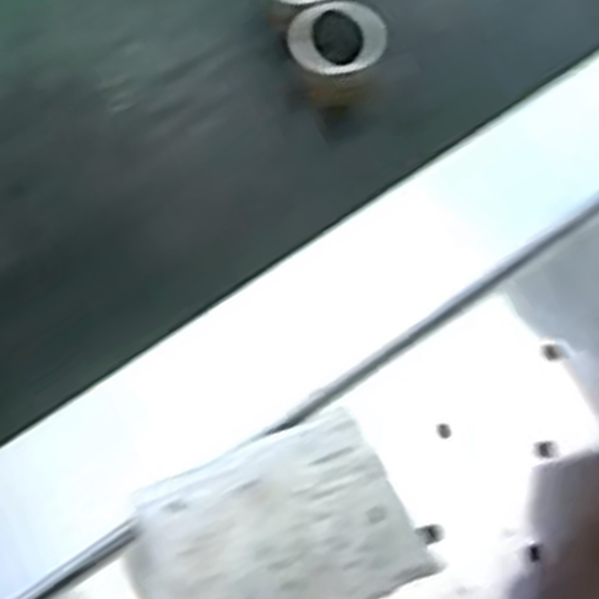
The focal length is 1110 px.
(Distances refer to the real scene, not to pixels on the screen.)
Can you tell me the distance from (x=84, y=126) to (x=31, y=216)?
0.033 m

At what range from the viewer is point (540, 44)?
35.9cm

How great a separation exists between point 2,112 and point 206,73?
0.064m

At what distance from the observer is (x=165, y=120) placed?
33.5 centimetres

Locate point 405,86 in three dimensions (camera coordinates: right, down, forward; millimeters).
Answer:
(33, -67, 346)

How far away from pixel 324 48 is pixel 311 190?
4.3 centimetres

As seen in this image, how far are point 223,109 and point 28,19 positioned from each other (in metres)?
0.071

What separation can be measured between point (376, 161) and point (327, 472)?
0.099 m

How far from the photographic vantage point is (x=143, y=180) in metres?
0.332

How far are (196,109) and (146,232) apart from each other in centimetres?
4.1

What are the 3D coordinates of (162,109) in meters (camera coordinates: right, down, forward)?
(-0.042, -0.059, 0.336)

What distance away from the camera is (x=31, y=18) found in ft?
1.133

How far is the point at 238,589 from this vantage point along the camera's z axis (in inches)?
11.23

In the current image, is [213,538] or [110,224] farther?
[110,224]

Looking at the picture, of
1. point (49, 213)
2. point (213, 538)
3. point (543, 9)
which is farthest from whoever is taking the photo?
point (543, 9)

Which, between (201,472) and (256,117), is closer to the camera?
(201,472)

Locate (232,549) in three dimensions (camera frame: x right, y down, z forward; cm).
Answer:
(-1.7, 6.3, 28.9)

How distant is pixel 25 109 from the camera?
336 millimetres

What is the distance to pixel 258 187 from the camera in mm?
336

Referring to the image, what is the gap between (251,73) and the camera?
33.9cm

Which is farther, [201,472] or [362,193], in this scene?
[362,193]

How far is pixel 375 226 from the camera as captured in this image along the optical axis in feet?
1.571

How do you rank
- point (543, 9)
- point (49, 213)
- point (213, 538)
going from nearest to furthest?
point (213, 538) < point (49, 213) < point (543, 9)
